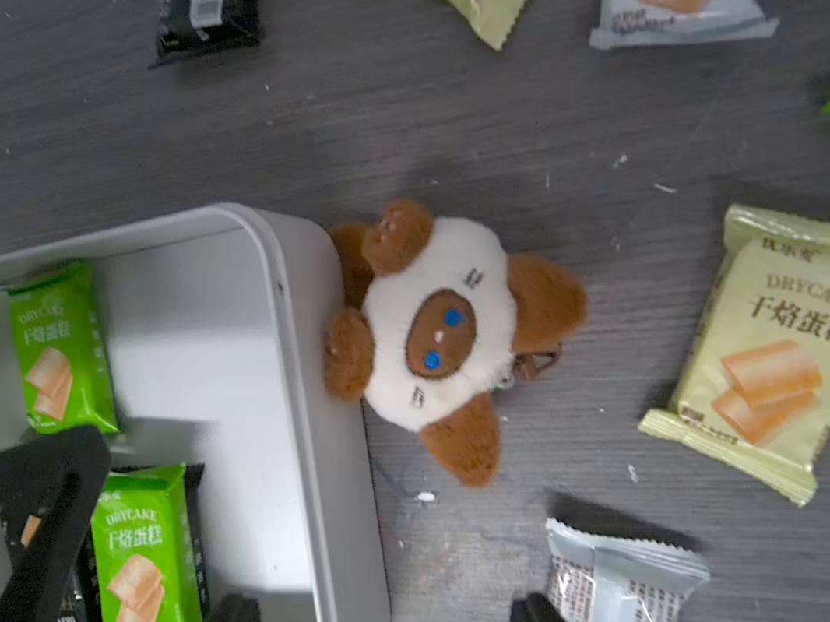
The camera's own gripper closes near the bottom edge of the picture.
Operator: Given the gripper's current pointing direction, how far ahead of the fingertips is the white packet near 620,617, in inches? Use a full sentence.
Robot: Along the gripper's pointing direction, the white packet near 620,617 lies ahead of the fingertips by 2.4 in.
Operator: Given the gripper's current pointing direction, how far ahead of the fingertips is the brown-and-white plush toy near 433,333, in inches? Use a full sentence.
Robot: Along the gripper's pointing direction, the brown-and-white plush toy near 433,333 lies ahead of the fingertips by 3.8 in.
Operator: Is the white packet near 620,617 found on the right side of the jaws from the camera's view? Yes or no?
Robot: Yes
